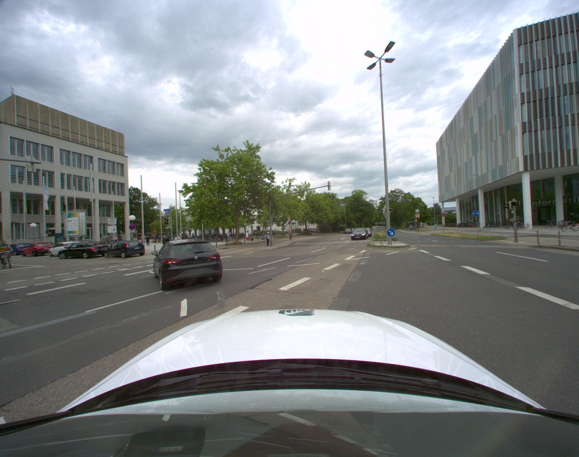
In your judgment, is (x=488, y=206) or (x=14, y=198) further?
(x=488, y=206)

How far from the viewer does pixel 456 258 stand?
9.92 metres

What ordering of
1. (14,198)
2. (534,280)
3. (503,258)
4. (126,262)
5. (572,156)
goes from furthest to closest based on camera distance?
(14,198), (572,156), (126,262), (503,258), (534,280)

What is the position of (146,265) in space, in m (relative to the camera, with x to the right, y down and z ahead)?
(-8.63, 2.24, 12.75)

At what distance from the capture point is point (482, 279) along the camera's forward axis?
6.00 meters

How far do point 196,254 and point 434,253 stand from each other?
472 inches

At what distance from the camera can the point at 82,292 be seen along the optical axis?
6821mm

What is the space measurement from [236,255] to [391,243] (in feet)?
42.9

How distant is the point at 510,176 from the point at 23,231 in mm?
80225

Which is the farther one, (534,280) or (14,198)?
(14,198)

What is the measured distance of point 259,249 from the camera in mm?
21655

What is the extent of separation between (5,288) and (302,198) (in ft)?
152

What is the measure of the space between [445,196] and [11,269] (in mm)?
83685

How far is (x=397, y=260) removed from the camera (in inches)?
389

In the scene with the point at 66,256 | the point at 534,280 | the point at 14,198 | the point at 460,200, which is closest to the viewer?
the point at 534,280

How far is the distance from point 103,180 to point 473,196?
87.7m

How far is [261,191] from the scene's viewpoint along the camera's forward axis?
902 inches

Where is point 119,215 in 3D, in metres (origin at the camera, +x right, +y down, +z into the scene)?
(-60.80, -4.07, 75.72)

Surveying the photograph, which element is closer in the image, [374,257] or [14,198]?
[374,257]

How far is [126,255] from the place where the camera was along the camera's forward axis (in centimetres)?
1843

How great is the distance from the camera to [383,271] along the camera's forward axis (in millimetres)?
7430

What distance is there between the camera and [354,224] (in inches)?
2891

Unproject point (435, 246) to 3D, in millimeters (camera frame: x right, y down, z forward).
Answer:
(10193, 1361, 15513)
